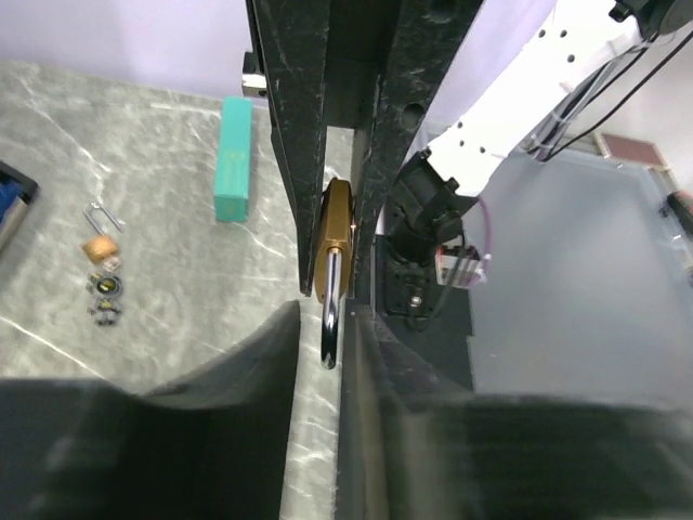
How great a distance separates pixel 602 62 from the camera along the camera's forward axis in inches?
14.04

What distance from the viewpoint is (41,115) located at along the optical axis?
1.884ft

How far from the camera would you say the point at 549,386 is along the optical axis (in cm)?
49.8

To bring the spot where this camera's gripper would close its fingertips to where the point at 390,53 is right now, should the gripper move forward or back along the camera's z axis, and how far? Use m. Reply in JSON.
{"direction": "back", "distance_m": 0.030}

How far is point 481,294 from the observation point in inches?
21.69

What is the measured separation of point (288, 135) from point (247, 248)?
400 mm

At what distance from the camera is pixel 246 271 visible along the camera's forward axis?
1.658ft

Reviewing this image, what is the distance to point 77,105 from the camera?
0.60 m

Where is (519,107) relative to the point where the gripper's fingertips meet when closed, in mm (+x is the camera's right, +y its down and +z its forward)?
(167, -161, 241)

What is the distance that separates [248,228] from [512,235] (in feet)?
1.24

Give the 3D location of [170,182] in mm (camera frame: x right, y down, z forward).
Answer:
(-230, -105, 555)

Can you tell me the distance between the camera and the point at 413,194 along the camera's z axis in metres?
0.45

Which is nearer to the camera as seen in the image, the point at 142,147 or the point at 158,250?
the point at 158,250

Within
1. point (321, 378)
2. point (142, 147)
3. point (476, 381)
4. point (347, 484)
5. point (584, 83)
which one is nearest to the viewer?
point (347, 484)

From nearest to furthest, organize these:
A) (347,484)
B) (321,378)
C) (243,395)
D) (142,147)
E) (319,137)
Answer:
(243,395) → (319,137) → (347,484) → (321,378) → (142,147)

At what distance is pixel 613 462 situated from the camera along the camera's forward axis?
0.101ft

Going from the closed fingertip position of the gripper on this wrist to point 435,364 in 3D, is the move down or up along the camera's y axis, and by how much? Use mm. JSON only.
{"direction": "down", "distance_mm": 98}

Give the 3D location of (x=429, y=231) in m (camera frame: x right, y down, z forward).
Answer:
(0.094, -0.035, 0.472)

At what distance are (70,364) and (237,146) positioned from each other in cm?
31.2

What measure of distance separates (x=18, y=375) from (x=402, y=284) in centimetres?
40.8

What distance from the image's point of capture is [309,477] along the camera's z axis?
1.307 feet

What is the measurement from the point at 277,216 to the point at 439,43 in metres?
0.46

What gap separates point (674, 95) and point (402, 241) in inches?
25.85

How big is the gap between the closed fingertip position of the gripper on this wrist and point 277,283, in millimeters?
363

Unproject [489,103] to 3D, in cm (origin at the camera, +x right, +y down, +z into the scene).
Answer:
(13.8, -15.1, 40.1)

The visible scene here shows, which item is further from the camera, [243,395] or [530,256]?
[530,256]

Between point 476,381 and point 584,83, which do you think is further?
point 584,83
